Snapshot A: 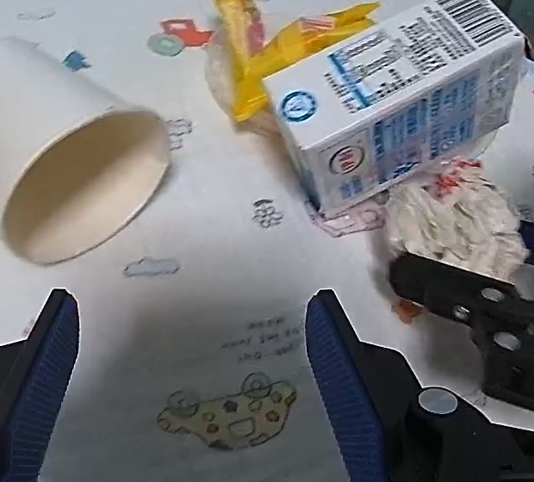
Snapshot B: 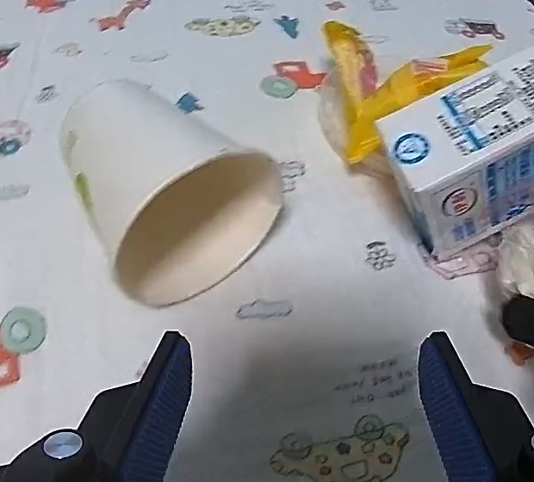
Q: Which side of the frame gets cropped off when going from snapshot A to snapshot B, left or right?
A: right
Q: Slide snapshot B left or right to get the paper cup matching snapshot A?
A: left
